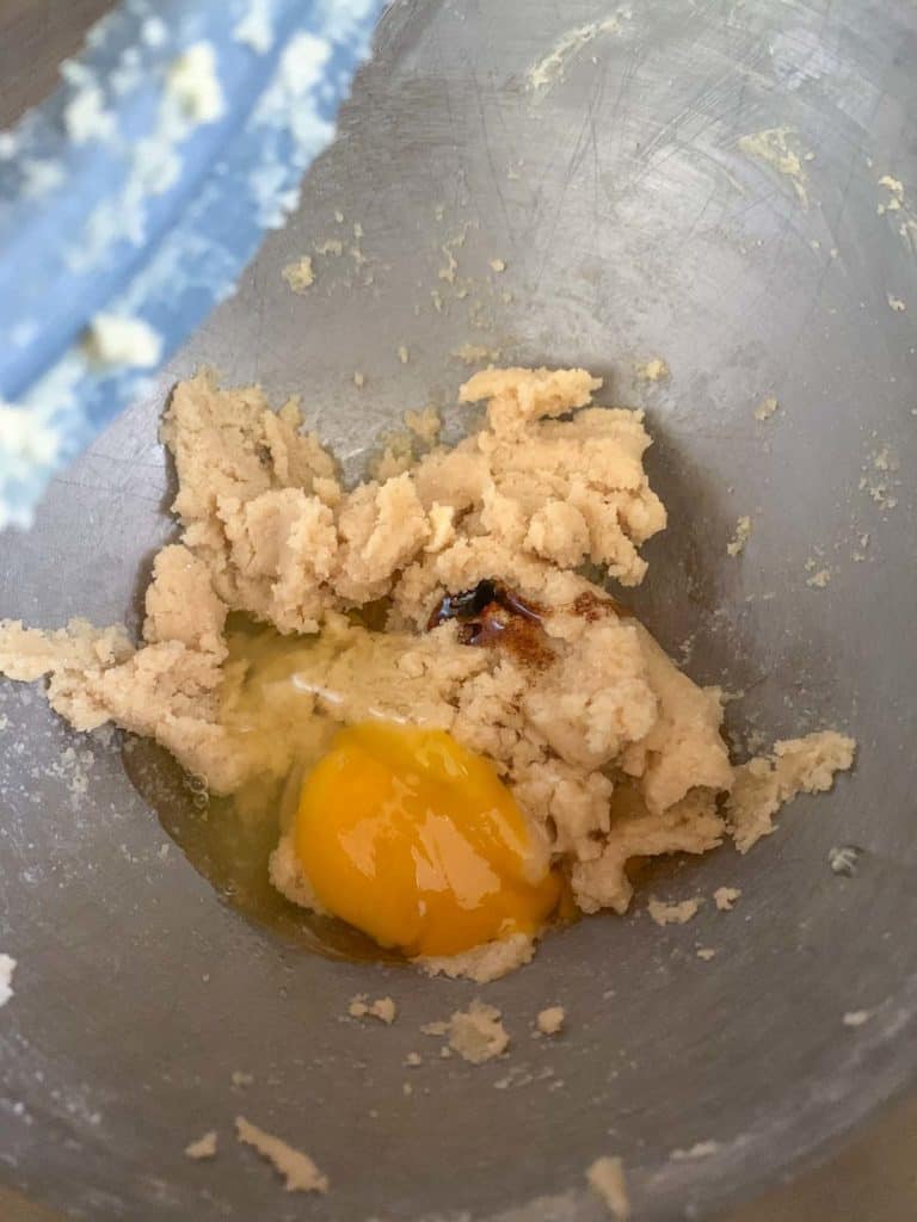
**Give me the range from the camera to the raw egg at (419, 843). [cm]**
Approx. 25.9 centimeters

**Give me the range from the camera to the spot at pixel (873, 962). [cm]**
Approx. 23.1 centimeters

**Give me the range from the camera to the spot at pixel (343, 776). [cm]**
Approx. 26.4 centimeters

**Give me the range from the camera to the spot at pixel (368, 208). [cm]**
Approx. 28.9 centimeters

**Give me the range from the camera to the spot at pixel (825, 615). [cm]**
Approx. 26.4 centimeters

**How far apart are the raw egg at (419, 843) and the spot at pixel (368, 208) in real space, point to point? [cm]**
Approx. 11.0 centimeters

